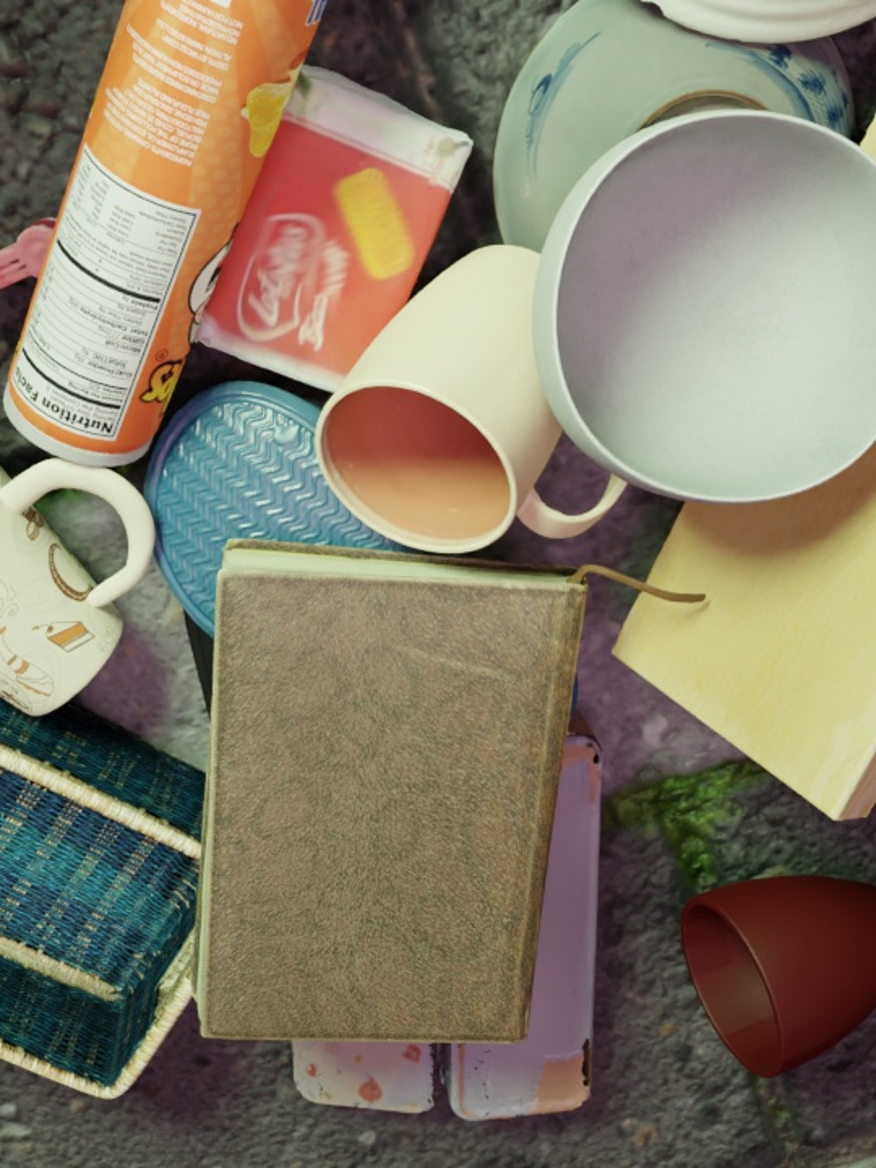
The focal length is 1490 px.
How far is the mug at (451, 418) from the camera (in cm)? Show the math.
Endpoints: (468, 254), (574, 536)
True size ≈ 11.6 cm
Size in pixels = √((574 − 468)² + (536 − 254)²) = 301 px
Distance = focal length × true size / size in pixels = 1490 × 11.6 / 301 = 57.4 cm
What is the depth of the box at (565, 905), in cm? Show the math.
Endpoints: (600, 749), (299, 1094)
True size ≈ 22.0 cm
Size in pixels = √((600 − 299)² + (1094 − 749)²) = 458 px
Distance = focal length × true size / size in pixels = 1490 × 22.0 / 458 = 71.6 cm
